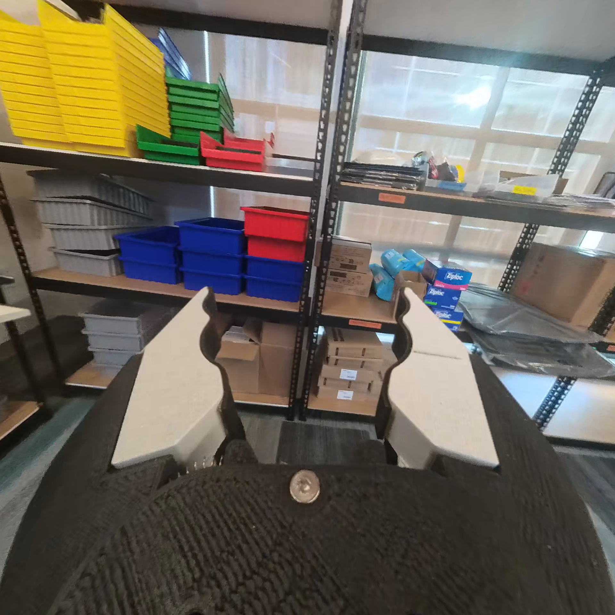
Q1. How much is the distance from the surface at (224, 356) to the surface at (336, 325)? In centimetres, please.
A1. The distance is about 57.3 cm.

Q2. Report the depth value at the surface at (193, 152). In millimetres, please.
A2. The camera is 879 mm from the surface at (193, 152).

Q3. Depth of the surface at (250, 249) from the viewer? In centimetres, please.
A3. I'd estimate 110.9 cm.

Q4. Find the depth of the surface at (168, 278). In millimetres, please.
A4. I'd estimate 1200 mm.

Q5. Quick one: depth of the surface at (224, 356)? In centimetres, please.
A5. Somewhere near 127.1 cm.

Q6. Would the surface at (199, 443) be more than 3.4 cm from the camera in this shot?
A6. yes

